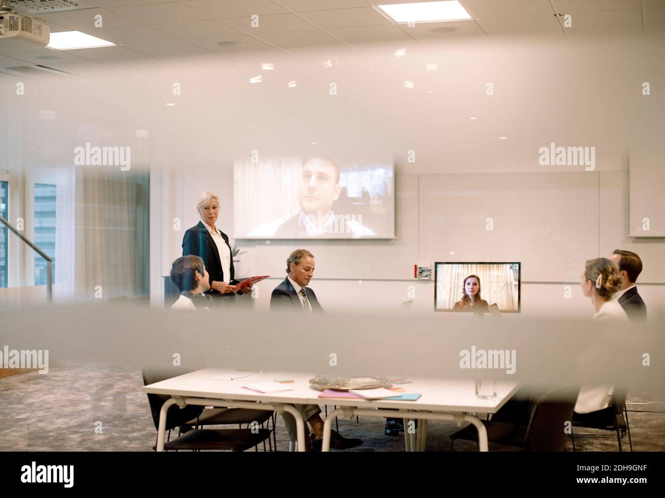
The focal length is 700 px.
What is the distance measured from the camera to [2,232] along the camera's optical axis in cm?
437

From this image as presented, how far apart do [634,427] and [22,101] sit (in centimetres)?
440

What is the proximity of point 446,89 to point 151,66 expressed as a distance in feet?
5.86

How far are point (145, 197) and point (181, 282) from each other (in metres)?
0.57

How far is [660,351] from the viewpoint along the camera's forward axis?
3.57 meters

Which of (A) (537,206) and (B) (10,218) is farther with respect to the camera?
(B) (10,218)

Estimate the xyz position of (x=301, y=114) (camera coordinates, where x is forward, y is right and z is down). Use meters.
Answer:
(3.95, -0.17, -0.76)

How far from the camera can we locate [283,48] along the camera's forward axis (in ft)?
13.5

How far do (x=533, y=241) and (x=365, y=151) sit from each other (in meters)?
1.00

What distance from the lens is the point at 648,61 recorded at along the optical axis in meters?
3.56

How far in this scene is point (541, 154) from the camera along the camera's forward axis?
364 centimetres

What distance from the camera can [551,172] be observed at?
3611mm

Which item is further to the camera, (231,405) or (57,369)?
(57,369)

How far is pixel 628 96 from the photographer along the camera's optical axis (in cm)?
357

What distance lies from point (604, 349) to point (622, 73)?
55.6 inches

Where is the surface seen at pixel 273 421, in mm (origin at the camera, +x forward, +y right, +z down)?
(4051, -343, 996)

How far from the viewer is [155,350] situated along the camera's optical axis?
4.08 m

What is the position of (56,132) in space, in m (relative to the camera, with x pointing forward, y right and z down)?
(4.36, -1.71, -0.73)

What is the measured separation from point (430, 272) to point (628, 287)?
0.99 m

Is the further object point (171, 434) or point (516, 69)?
point (171, 434)

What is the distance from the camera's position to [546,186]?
3.61 m
